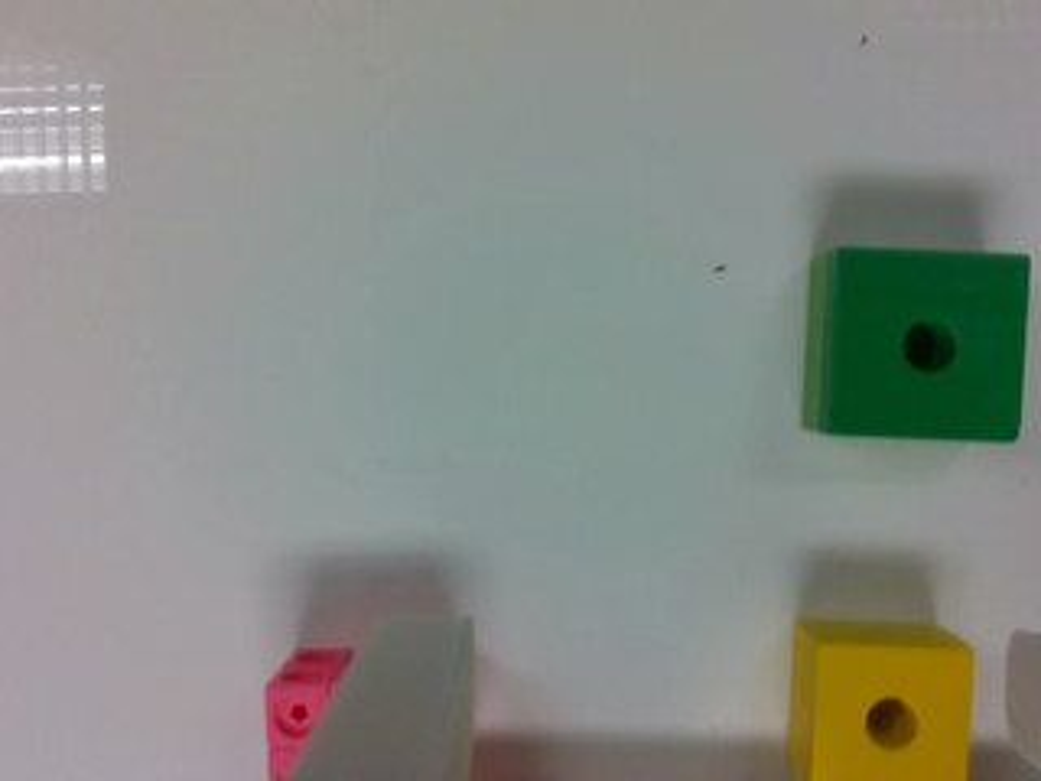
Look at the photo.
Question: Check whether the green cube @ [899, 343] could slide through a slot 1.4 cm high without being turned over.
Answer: Nope

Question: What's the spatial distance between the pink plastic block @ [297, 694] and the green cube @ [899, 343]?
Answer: Approximately 21.5 cm

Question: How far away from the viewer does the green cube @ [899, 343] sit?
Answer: Approximately 31.3 cm

